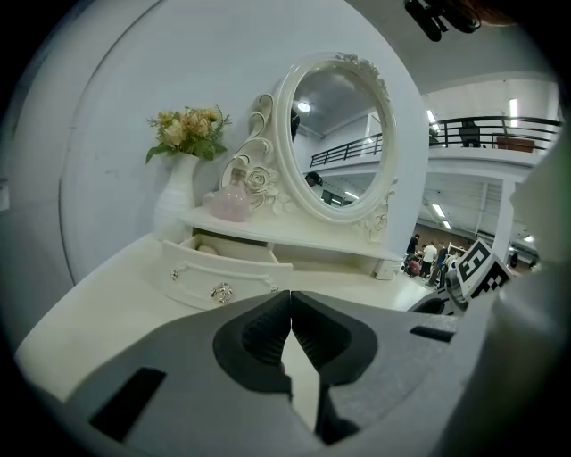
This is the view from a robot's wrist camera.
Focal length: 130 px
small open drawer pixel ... x=223, y=268
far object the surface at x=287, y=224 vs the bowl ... not in view
